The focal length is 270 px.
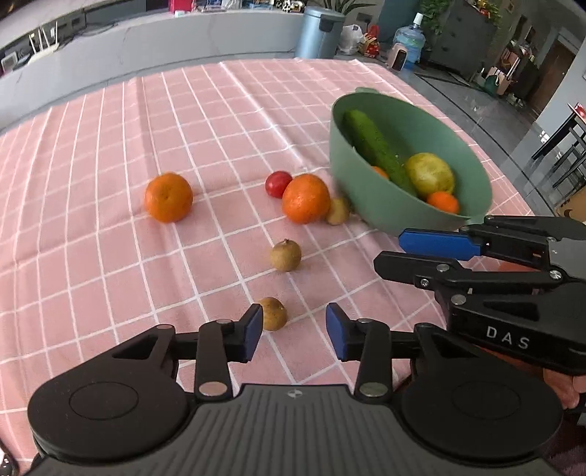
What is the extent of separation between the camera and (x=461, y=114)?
1619mm

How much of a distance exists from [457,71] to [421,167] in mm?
3379

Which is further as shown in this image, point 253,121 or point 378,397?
point 253,121

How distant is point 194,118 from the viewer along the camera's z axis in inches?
12.69

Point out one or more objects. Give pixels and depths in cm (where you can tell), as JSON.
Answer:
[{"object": "green bowl", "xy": [366, 205], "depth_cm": 23.7}, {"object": "water bottle", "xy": [408, 42]}, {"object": "red tomato", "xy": [277, 184], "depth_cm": 25.7}]

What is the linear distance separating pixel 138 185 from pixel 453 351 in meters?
0.294

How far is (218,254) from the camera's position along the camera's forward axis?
227 mm

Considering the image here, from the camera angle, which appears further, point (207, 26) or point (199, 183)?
point (207, 26)

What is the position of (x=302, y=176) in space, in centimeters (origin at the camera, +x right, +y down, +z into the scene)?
(0.7, -6.0, 23.7)

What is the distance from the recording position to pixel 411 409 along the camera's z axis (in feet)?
0.162

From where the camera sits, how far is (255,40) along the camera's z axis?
4.425ft

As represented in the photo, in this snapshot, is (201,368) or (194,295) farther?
(194,295)

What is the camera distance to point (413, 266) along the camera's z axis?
13.4 cm

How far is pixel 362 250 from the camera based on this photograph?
0.848 ft

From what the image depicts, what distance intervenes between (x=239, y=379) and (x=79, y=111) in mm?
460

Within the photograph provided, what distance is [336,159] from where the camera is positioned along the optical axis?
244mm

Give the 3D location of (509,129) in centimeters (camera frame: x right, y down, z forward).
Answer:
(218.4, -116.7, 193.9)

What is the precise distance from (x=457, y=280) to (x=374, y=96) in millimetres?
271
